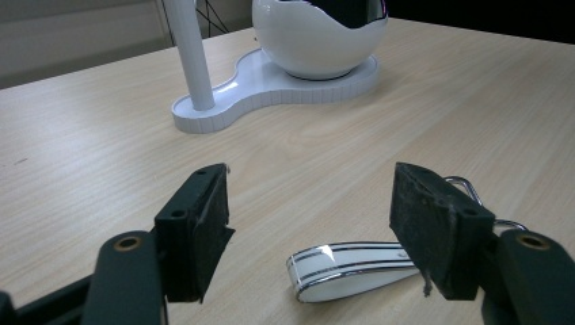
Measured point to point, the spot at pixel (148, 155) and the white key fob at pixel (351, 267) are 18.1 cm apart.
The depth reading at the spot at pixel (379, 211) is 17.2 cm.
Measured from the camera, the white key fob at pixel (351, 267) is 12.2 cm away.
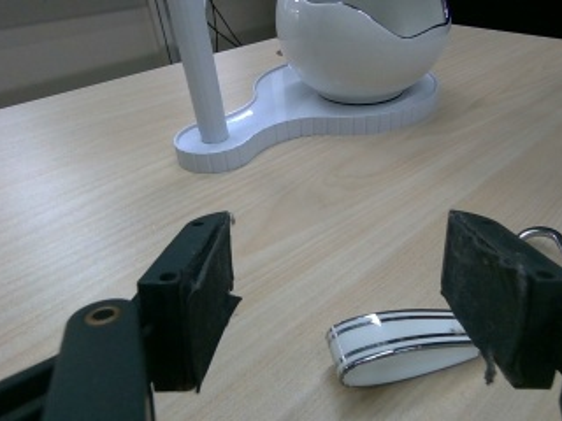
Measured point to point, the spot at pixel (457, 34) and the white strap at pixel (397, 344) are 53.8 cm apart.
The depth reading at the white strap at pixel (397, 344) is 11.9 cm.
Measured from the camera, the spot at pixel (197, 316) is 7.5 cm away.
